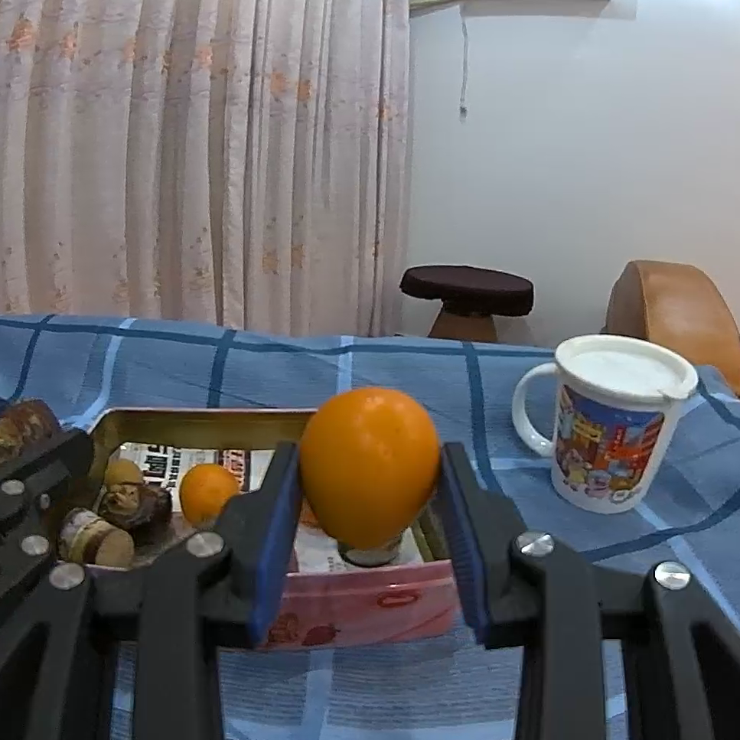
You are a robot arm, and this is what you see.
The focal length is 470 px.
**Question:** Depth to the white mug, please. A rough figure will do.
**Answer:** 9 in

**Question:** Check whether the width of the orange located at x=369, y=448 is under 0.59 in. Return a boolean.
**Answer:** false

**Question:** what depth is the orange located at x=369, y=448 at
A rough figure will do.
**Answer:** 4 in

